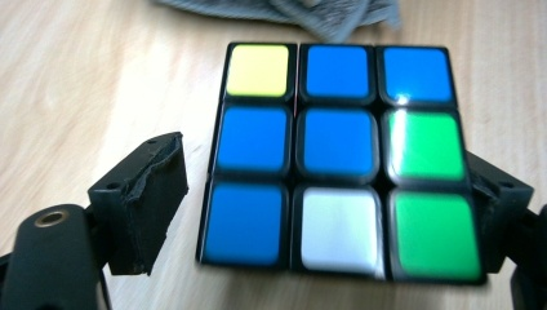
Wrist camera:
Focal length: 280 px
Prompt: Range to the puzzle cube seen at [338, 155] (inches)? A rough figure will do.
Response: Around 2 inches

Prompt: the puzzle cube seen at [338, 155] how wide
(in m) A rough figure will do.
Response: Around 0.05 meters

